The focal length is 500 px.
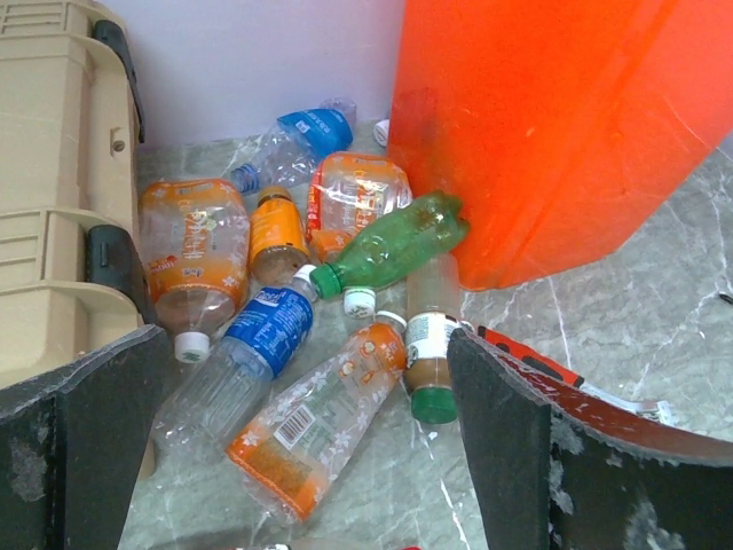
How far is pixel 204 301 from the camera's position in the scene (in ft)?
1.442

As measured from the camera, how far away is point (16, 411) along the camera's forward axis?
0.077m

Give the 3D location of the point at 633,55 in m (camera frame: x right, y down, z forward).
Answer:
(0.166, -0.137, 0.322)

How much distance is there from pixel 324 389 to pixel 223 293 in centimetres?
12.9

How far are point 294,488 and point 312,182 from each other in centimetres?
32.0

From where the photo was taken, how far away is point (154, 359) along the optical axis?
0.436 feet

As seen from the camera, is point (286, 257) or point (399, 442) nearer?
point (399, 442)

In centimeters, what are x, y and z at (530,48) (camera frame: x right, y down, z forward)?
(11.3, -15.7, 35.2)

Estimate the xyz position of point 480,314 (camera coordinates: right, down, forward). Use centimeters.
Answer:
(12.0, 4.2, 53.7)

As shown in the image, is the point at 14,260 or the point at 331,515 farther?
the point at 331,515

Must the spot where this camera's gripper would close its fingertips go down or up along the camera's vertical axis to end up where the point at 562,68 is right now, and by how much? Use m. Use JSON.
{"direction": "up", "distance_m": 0.154}

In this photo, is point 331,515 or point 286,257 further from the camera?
point 286,257

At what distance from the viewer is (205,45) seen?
55.7 centimetres

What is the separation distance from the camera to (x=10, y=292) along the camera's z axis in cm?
23.8

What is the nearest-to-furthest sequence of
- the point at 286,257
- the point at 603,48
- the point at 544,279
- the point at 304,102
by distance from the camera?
the point at 603,48 < the point at 286,257 < the point at 544,279 < the point at 304,102

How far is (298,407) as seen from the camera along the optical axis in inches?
15.49

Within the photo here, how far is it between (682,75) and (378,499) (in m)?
0.390

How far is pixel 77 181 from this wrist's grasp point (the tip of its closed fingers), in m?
0.245

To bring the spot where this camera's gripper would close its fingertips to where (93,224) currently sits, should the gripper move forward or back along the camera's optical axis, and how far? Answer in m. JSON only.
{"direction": "forward", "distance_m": 0.141}

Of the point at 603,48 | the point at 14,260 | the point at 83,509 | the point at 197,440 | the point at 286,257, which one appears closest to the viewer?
the point at 83,509

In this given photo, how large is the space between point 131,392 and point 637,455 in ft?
0.348

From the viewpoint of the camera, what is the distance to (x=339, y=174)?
1.806ft

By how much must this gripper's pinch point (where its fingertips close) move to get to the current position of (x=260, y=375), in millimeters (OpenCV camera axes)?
(-71, 66, 261)

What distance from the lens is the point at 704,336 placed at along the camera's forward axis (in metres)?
0.557

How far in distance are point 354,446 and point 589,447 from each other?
1.218ft

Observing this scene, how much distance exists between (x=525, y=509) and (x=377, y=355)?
33.4cm

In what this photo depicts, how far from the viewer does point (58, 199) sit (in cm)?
28.1
